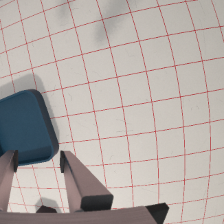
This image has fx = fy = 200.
depth to the tray at (21,127): 0.250 m
range to pixel (167,128): 0.231 m
est. distance pixel (107,121) to the tray at (21,127): 0.116 m
pixel (107,121) range from camera: 0.238 m
lens-to-pixel (25,22) distance: 0.226 m
sensor-to-pixel (179,104) distance: 0.225 m
